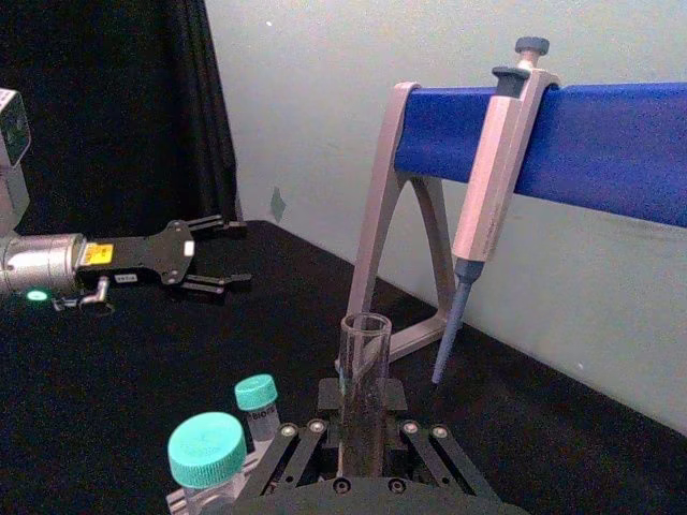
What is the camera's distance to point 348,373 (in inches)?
5.42

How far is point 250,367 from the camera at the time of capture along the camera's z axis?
0.444 m

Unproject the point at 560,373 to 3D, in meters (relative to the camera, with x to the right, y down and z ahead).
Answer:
(0.216, 0.114, 0.411)

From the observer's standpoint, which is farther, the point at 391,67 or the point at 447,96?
the point at 391,67

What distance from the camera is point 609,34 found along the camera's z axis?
12.40 inches

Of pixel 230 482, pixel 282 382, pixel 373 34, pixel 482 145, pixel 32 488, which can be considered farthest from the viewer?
pixel 373 34

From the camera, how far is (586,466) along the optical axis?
0.314 meters

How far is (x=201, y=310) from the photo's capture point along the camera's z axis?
564mm

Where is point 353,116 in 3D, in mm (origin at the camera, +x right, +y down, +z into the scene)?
(18, -198, 592)

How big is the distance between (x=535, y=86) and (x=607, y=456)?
0.916 feet

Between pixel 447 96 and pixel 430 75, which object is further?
pixel 430 75

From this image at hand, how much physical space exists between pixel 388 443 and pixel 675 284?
30.9cm

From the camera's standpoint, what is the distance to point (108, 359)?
0.467 metres

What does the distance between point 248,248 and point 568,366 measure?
1.807 ft

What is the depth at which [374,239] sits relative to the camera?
38.0 centimetres

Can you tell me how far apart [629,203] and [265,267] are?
54.8 centimetres

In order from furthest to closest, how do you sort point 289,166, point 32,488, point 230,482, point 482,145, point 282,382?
point 289,166 > point 282,382 > point 32,488 > point 482,145 > point 230,482

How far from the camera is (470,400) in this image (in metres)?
0.384

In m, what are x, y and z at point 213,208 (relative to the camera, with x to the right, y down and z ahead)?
(-0.304, -0.117, 1.005)

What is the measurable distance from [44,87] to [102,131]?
116 millimetres

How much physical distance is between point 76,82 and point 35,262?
622 mm

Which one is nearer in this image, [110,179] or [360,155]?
[360,155]

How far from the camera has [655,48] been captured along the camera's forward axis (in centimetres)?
29.5
